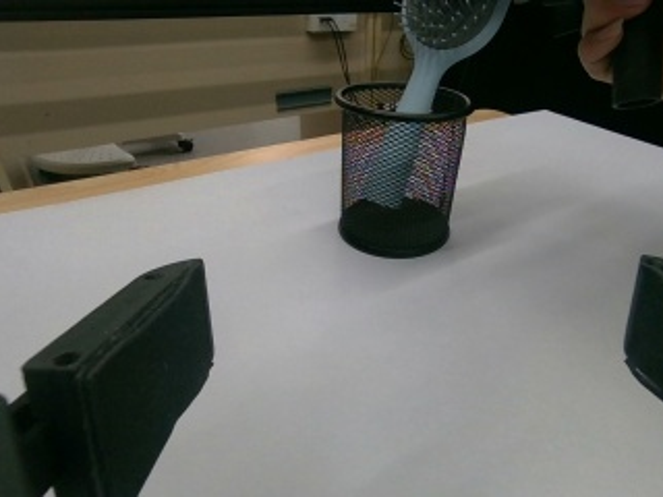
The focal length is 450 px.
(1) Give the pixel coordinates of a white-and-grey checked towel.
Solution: White-and-grey checked towel not visible.
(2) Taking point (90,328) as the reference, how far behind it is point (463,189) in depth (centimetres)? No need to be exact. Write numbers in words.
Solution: Thirty-three centimetres.
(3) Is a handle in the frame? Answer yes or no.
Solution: Yes.
